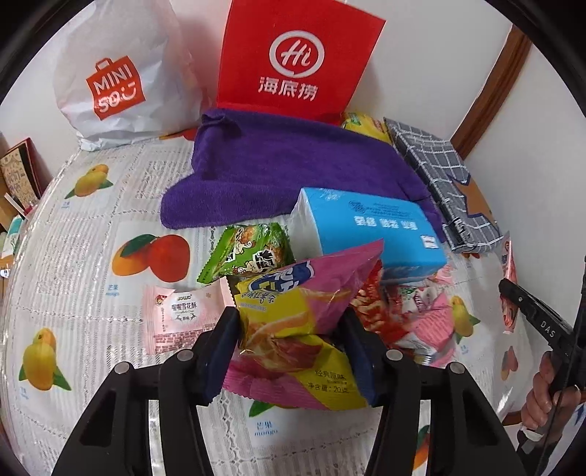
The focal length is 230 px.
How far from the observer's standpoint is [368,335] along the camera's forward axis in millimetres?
90

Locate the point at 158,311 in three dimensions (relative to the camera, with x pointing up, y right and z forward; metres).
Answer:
(-0.042, -0.097, 0.144)

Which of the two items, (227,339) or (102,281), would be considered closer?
(227,339)

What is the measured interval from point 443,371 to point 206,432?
0.155m

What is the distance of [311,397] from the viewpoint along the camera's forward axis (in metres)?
0.102

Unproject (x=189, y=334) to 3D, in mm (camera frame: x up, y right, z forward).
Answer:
(-58, -72, 145)

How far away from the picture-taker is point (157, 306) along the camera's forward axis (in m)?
0.145

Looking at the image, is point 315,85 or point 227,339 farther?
point 315,85

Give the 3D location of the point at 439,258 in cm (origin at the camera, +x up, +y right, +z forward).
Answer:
(-0.4, 15.8, 19.9)

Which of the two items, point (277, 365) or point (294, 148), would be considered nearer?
point (277, 365)

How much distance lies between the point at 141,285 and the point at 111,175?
0.599 ft

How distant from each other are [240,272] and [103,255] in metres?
0.150

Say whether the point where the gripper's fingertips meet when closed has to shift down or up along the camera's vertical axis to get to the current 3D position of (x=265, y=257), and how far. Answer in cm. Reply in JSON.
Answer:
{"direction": "up", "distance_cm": 3.3}

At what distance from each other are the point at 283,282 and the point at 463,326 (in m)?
0.274

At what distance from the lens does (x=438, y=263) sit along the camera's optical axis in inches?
7.76

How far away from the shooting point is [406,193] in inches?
12.90

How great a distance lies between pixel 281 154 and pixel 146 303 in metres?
0.270

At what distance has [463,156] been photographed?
0.514 m

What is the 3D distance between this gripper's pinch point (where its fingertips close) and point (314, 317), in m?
0.035

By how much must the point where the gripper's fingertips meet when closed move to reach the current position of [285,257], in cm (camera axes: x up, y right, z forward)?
(3.2, -0.2, 3.8)

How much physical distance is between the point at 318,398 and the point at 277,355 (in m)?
0.035

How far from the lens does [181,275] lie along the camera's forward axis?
0.604 ft

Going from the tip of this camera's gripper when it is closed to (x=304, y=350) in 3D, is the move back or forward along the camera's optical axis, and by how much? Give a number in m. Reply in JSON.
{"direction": "back", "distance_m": 0.035}

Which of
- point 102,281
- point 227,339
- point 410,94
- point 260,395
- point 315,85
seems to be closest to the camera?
point 227,339

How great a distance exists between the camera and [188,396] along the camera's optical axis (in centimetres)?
5.6

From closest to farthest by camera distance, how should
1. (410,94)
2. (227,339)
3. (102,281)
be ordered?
(227,339)
(102,281)
(410,94)

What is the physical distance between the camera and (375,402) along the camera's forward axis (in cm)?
6.3
